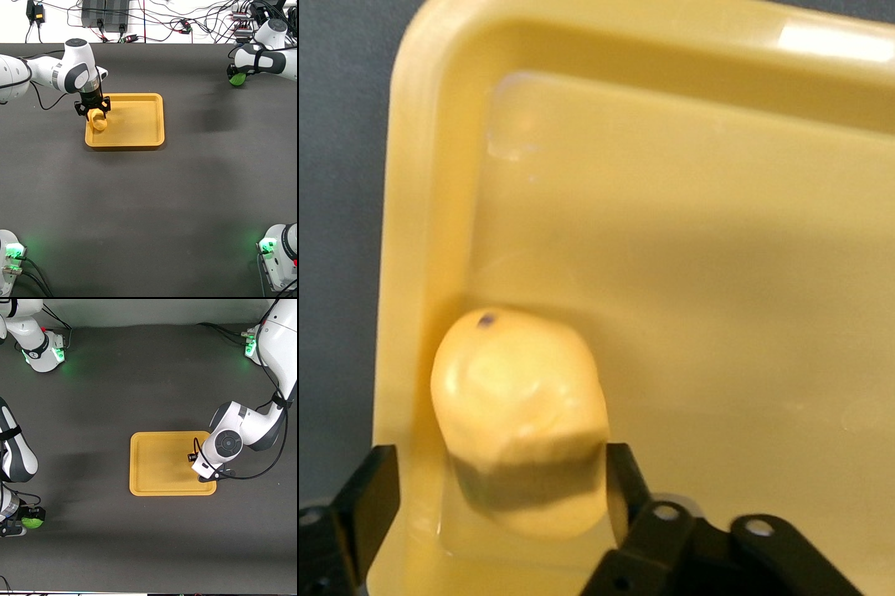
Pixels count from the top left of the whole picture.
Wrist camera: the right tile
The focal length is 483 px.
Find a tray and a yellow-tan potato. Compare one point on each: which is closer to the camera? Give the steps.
Tray: pixel (726, 249), depth ≈ 17.7 cm
Yellow-tan potato: pixel (518, 415), depth ≈ 14.7 cm
Depths: 14.7 < 17.7
Closer: yellow-tan potato
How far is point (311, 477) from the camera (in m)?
0.218
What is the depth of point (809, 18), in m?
0.132
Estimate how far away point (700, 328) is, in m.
0.187
